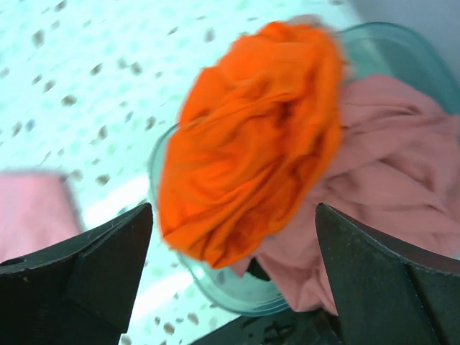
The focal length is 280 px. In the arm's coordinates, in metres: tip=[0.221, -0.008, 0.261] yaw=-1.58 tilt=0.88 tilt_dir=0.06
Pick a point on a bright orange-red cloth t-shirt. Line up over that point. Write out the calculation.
Bright orange-red cloth t-shirt: at (251, 136)
Spot straight below the gripper: (243, 198)
Error right in the picture ≈ 0.008 m
Error up in the picture ≈ 0.048 m
Picture right, in the arm's axes = (cos(yaw), sin(yaw)) = (cos(-1.58), sin(-1.58)) = (-0.009, -1.000)
Picture up, in the arm's axes = (-sin(yaw), cos(yaw)) = (1.000, -0.009)
Move = error right × picture right + error up × picture up = 0.008 × (-0.009, -1.000) + 0.048 × (1.000, -0.009) = (0.048, -0.008) m
Target = tip + move = (0.221, -0.008) + (0.048, -0.008) = (0.269, -0.016) m
Length of the move = √(0.048² + (-0.008)²) = 0.049 m
Lined up before moving (within 0.02 m)? 0.049 ≥ 0.02, so no
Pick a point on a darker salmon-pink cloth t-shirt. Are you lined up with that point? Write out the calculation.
Darker salmon-pink cloth t-shirt: at (388, 165)
Spot straight below the gripper: (243, 198)
Error right in the picture ≈ 0.129 m
Error up in the picture ≈ 0.027 m
Picture right, in the arm's axes = (cos(yaw), sin(yaw)) = (cos(-1.58), sin(-1.58)) = (-0.009, -1.000)
Picture up, in the arm's axes = (-sin(yaw), cos(yaw)) = (1.000, -0.009)
Move = error right × picture right + error up × picture up = 0.129 × (-0.009, -1.000) + 0.027 × (1.000, -0.009) = (0.026, -0.129) m
Target = tip + move = (0.221, -0.008) + (0.026, -0.129) = (0.247, -0.137) m
Length of the move = √(0.026² + (-0.129)²) = 0.132 m
Lined up (within 0.02 m)? 0.132 ≥ 0.02, so no
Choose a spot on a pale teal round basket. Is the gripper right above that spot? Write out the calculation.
Pale teal round basket: at (391, 39)
Spot straight below the gripper: (243, 198)
Error right in the picture ≈ 0.162 m
Error up in the picture ≈ 0.173 m
Picture right, in the arm's axes = (cos(yaw), sin(yaw)) = (cos(-1.58), sin(-1.58)) = (-0.009, -1.000)
Picture up, in the arm's axes = (-sin(yaw), cos(yaw)) = (1.000, -0.009)
Move = error right × picture right + error up × picture up = 0.162 × (-0.009, -1.000) + 0.173 × (1.000, -0.009) = (0.172, -0.164) m
Target = tip + move = (0.221, -0.008) + (0.172, -0.164) = (0.393, -0.172) m
Length of the move = √(0.172² + (-0.164)²) = 0.238 m
Lined up (within 0.02 m)? 0.238 ≥ 0.02, so no
